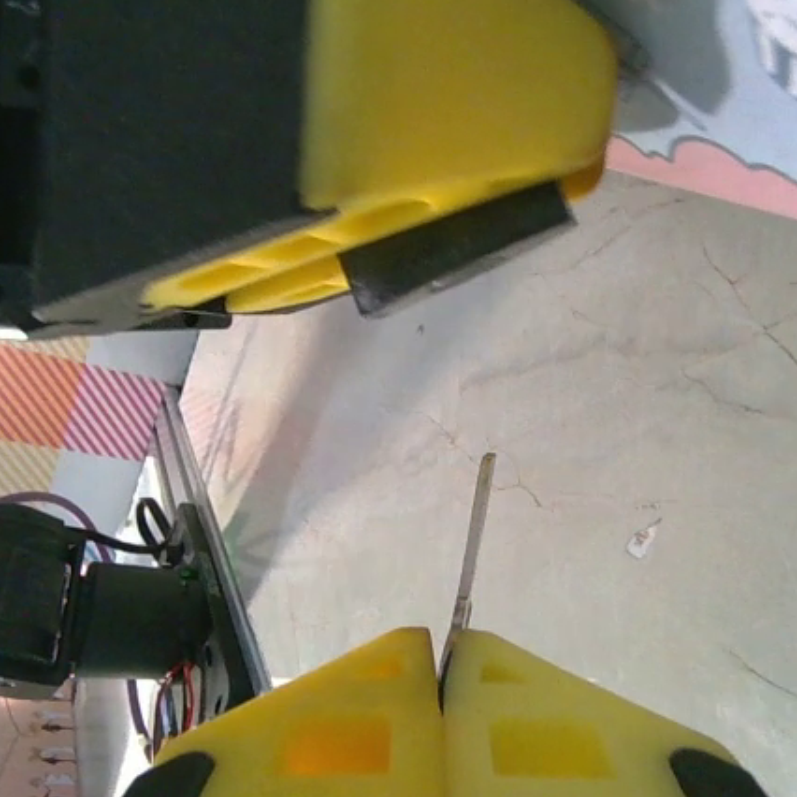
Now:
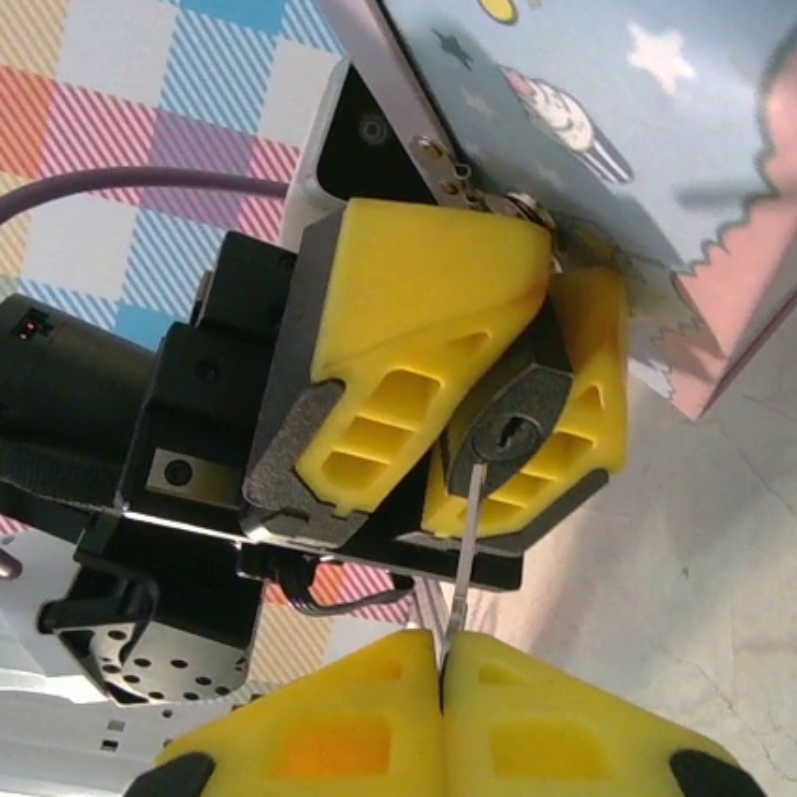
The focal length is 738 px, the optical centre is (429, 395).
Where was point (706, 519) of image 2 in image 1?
hidden
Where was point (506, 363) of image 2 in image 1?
moved
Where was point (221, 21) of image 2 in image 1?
out of view
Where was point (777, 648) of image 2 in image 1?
[499, 374]
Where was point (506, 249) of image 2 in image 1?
moved
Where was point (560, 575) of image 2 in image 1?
[300, 367]
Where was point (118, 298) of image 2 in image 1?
out of view
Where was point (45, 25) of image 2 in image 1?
out of view
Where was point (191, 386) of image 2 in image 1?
moved
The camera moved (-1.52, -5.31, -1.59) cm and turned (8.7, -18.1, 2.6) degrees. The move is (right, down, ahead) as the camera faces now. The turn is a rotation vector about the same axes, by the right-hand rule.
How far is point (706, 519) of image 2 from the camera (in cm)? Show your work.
Same point in image 1: hidden, so can't triangulate
Depth ≈ 27.7 cm
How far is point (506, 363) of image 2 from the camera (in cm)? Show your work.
Same point in image 1: it moved, so can't triangulate
Depth ≈ 11.5 cm
